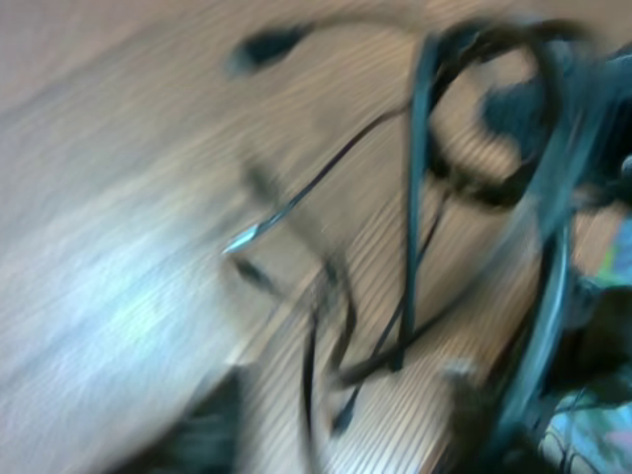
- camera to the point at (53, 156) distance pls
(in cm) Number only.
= 35.6
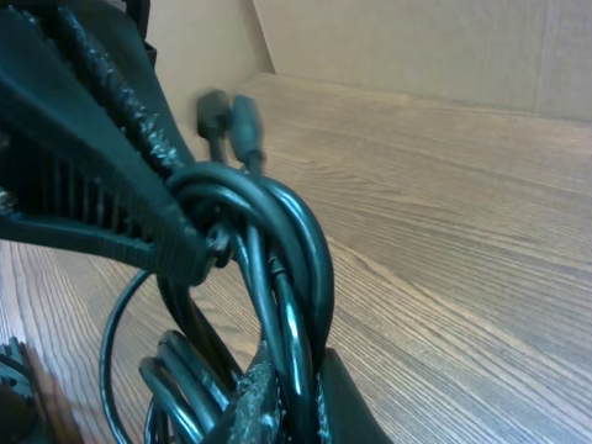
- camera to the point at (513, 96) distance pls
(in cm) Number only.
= 61.5
